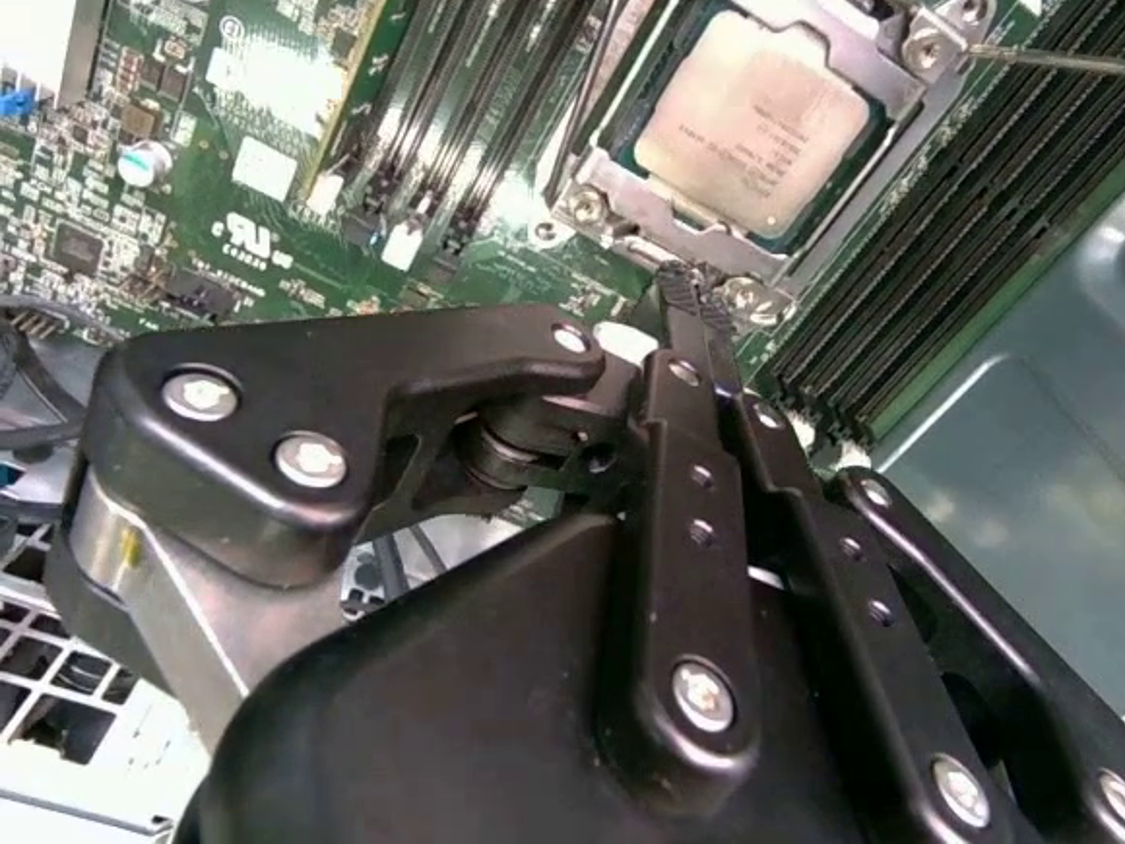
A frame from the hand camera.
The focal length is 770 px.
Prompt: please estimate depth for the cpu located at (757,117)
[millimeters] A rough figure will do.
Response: 172 millimeters

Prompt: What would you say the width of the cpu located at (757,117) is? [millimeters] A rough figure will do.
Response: 43 millimeters

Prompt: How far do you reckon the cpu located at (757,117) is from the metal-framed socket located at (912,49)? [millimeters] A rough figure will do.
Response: 36 millimeters

